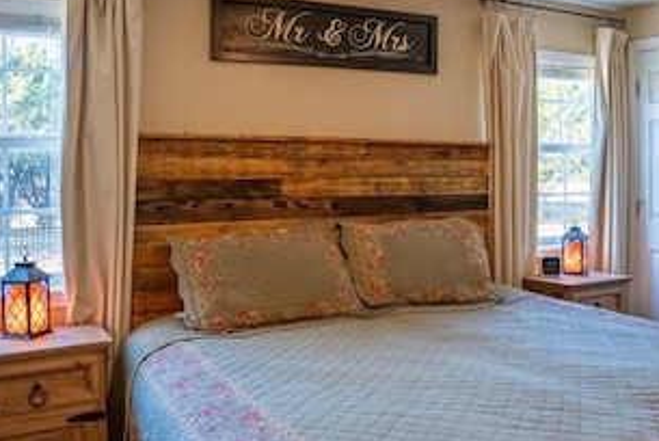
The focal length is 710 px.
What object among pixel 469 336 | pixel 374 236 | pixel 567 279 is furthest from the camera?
pixel 567 279

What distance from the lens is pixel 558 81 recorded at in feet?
14.0

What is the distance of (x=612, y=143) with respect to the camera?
4211 millimetres

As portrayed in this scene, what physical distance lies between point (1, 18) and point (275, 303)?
1.59 metres

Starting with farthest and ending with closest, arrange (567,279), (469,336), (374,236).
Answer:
(567,279)
(374,236)
(469,336)

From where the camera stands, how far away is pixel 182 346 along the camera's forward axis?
2.51 meters

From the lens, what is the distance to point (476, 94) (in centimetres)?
390

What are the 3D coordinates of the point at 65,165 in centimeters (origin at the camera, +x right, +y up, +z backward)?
(-105, 23, -289)

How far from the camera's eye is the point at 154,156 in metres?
3.08

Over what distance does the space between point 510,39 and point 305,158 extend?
1415 mm

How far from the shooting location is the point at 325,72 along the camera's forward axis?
349cm

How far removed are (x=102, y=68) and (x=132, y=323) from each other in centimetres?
106

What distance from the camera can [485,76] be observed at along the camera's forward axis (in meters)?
3.84

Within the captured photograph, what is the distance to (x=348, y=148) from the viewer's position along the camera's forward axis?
3.47 meters

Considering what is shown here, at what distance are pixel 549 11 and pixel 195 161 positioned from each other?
2352 mm

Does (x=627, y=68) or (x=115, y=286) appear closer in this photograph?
(x=115, y=286)

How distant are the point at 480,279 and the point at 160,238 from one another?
4.67 ft

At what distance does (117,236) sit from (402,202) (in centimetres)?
140

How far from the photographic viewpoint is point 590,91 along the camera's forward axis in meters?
4.34

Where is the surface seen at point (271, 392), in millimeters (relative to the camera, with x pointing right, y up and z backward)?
(-156, -467, -1978)

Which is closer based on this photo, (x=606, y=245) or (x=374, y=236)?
(x=374, y=236)

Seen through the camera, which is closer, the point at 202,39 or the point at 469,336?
the point at 469,336

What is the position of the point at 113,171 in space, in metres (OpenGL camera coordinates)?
(-0.88, 0.20, -2.94)
